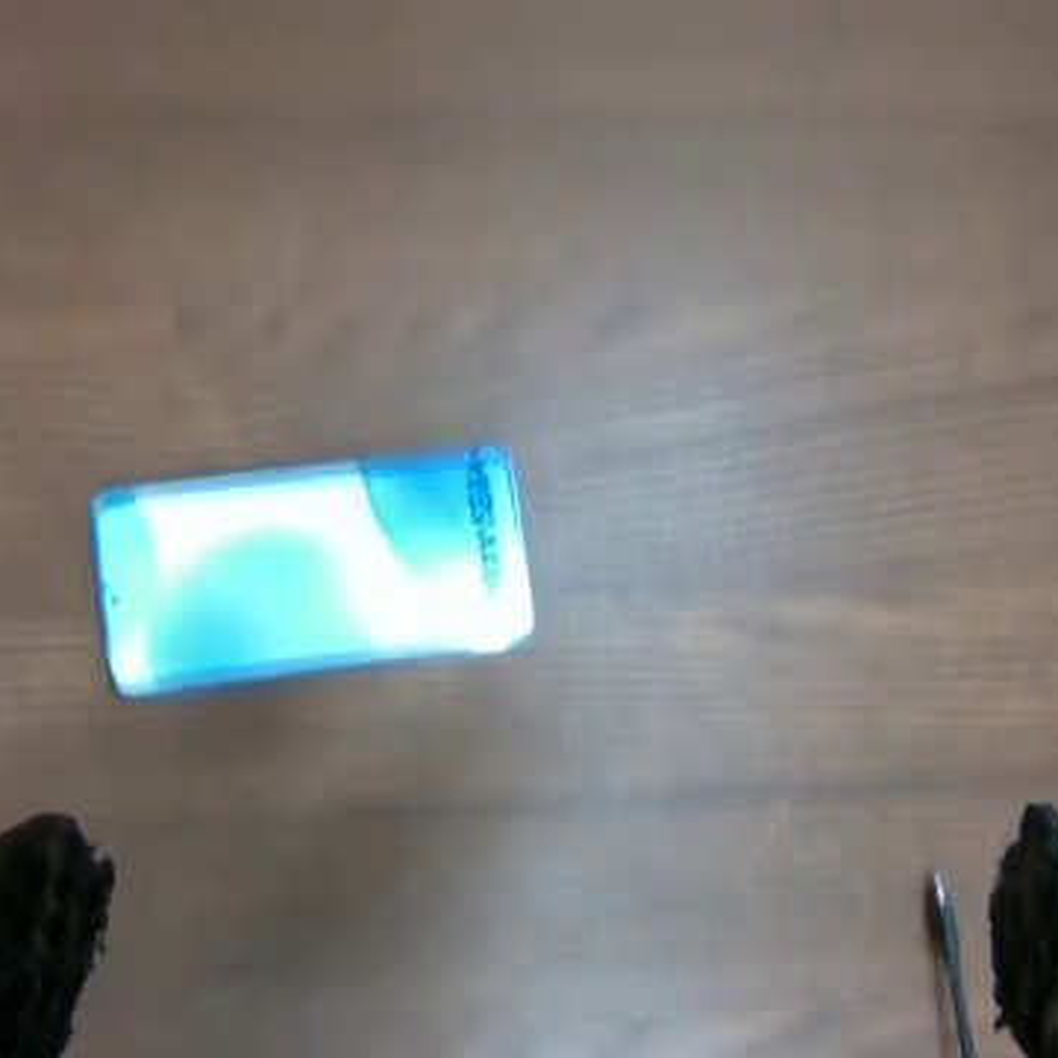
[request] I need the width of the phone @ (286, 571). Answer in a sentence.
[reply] The phone @ (286, 571) is approximately 76 mm in width.
